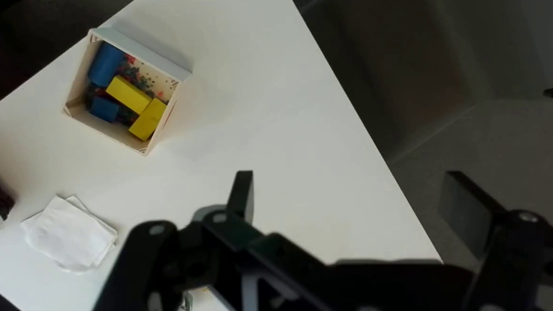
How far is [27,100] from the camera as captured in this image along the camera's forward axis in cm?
55.2

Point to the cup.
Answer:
(182, 309)

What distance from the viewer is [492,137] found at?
1.395m

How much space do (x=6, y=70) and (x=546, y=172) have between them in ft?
6.827

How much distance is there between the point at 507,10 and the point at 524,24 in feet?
0.240

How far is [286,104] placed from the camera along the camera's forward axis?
55.8cm

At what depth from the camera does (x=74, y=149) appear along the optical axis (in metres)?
0.582

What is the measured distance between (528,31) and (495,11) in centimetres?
12.5

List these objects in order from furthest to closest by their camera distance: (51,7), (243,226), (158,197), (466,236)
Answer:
(51,7), (158,197), (466,236), (243,226)

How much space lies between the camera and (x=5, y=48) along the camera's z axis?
1.217 m

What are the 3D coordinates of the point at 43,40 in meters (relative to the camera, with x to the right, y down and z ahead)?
(-0.815, -0.403, 1.226)

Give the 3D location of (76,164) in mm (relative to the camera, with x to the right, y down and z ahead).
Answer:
(-338, 16, 592)

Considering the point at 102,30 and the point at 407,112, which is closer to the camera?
the point at 102,30

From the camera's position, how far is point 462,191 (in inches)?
5.55

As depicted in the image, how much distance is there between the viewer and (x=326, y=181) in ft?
1.996

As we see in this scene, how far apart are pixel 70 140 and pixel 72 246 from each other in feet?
0.684

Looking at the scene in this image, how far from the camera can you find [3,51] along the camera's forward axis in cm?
120.2

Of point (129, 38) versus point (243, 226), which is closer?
point (243, 226)
